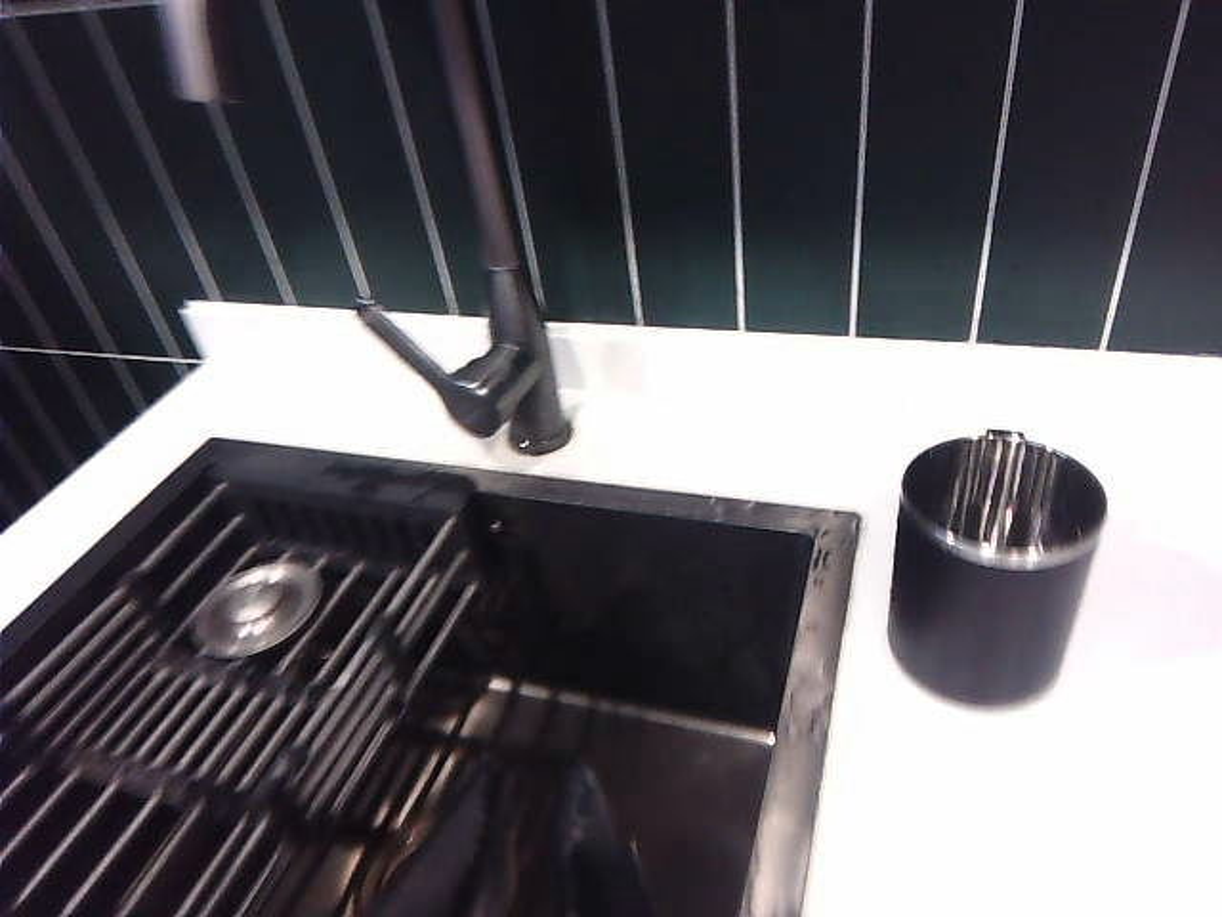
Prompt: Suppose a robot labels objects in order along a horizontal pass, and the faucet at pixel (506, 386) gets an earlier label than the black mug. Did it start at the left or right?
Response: left

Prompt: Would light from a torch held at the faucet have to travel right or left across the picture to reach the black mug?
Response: right

